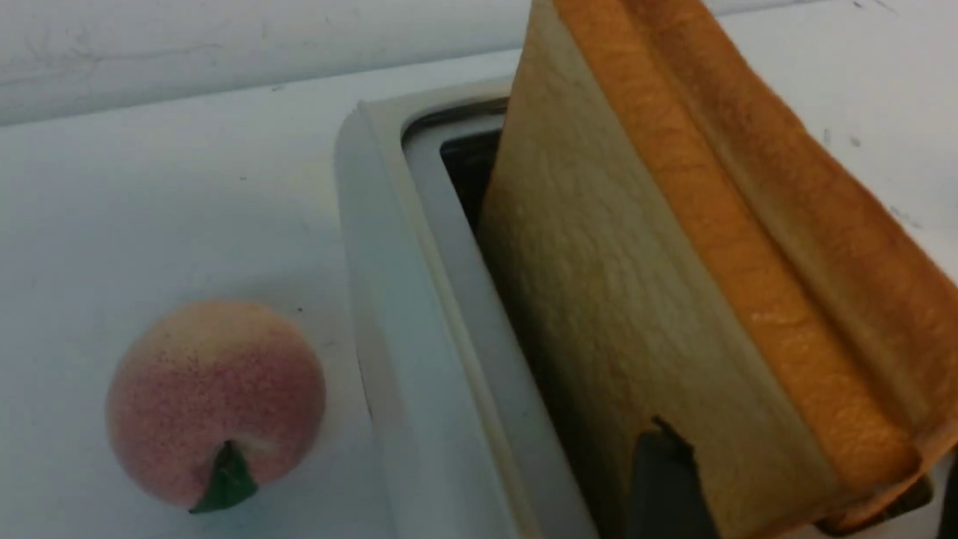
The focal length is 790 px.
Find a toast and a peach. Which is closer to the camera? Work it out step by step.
Toast: pixel (652, 228), depth ~ 13.9 cm
Peach: pixel (216, 399), depth ~ 27.6 cm
Compare the depths: 13.9 < 27.6
Answer: toast
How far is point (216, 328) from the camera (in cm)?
28.6
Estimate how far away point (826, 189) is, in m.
0.132
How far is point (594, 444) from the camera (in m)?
0.168
